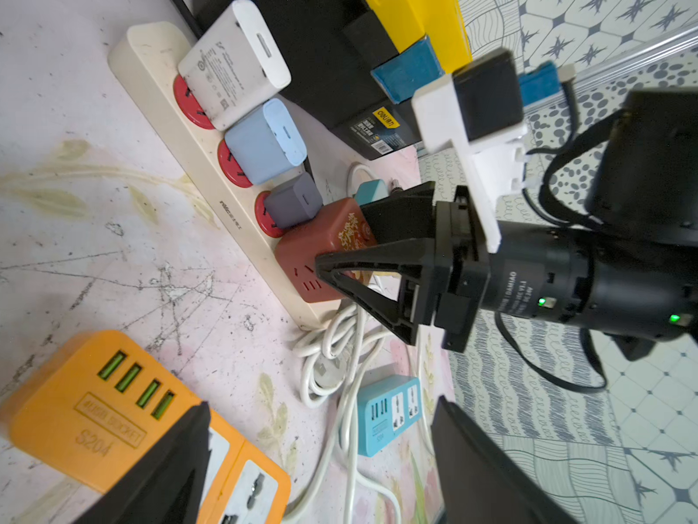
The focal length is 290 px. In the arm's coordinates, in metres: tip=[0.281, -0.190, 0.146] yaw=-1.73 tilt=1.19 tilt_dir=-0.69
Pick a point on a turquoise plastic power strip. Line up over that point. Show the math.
Turquoise plastic power strip: pixel (388, 399)
Spot straight below the gripper: (171, 417)
Offset right in the picture ≈ 0.248 m
Offset up in the picture ≈ 0.013 m
Picture right, in the arm's axes = (cos(yaw), sin(yaw)) = (cos(-1.73), sin(-1.73)) = (-0.159, -0.987)
Picture up, in the arm's axes = (-sin(yaw), cos(yaw)) = (0.987, -0.159)
Move = offset right × picture right + offset up × picture up = 0.248 × (-0.159, -0.987) + 0.013 × (0.987, -0.159) = (-0.027, -0.247) m
Goal = tip + move = (0.281, -0.190) + (-0.027, -0.247) = (0.254, -0.437) m
Distance to move = √((-0.027)² + (-0.247)²) = 0.248 m
Lined up to begin with (within 0.02 m)? 0.248 ≥ 0.02, so no
